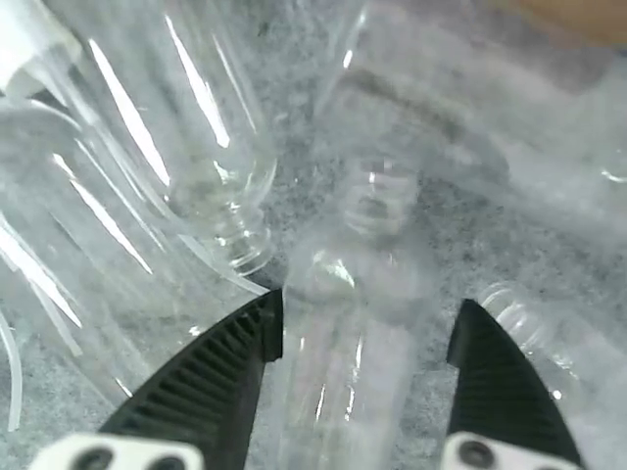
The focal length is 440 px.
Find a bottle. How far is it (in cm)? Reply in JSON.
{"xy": [160, 98], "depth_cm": 12.9}
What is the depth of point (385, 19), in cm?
12.1
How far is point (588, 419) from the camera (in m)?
0.173
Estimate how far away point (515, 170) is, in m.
0.137
